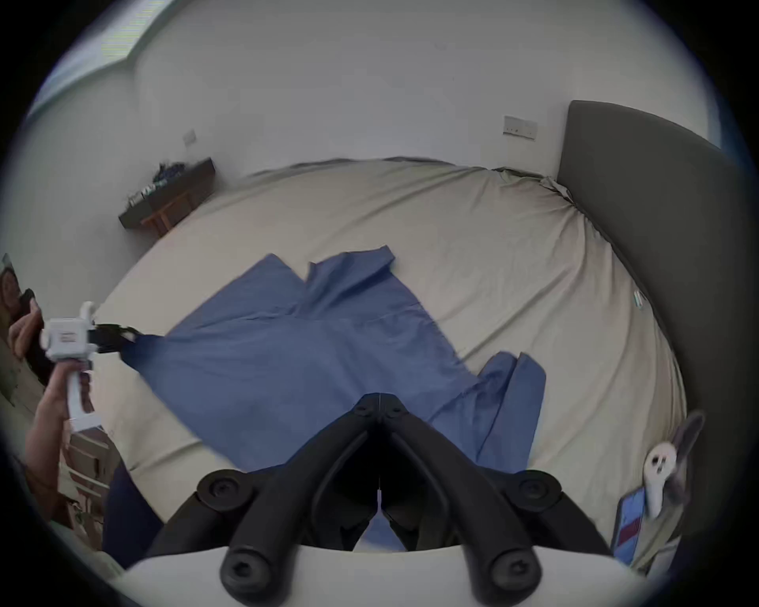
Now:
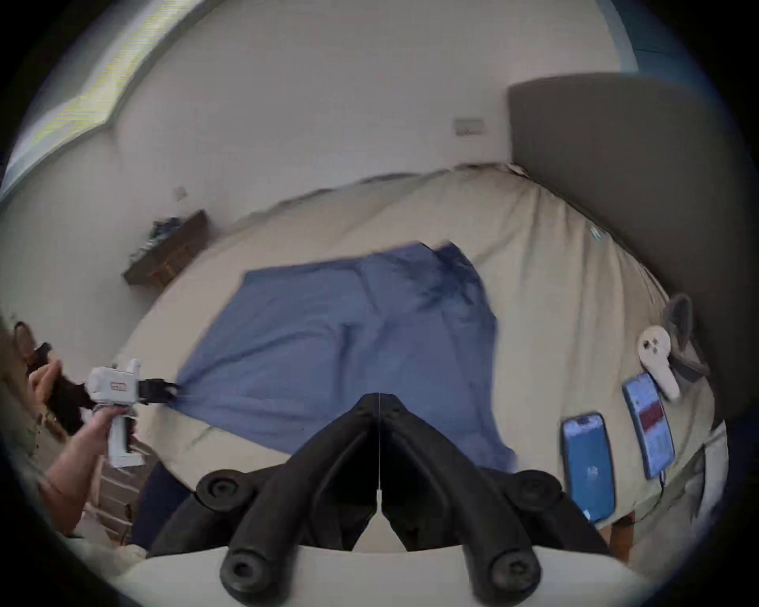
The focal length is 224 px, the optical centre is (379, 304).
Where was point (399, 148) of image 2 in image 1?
[438, 132]
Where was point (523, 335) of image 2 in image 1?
[553, 425]
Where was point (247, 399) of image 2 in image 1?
[208, 430]
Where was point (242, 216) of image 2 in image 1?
[251, 172]
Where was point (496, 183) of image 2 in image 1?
[540, 200]
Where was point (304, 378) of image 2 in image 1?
[278, 427]
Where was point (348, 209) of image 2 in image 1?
[369, 189]
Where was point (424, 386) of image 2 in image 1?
hidden
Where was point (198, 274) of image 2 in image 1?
[188, 232]
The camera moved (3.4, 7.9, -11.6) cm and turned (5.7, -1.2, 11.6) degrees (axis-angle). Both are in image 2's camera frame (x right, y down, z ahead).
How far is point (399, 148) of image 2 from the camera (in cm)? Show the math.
In image 1: (438, 132)
Lens distortion: too large to triangulate
Depth by eye ≈ 107.8 cm
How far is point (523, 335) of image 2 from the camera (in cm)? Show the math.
In image 1: (553, 425)
Lens distortion: too large to triangulate
Depth by eye ≈ 30.0 cm
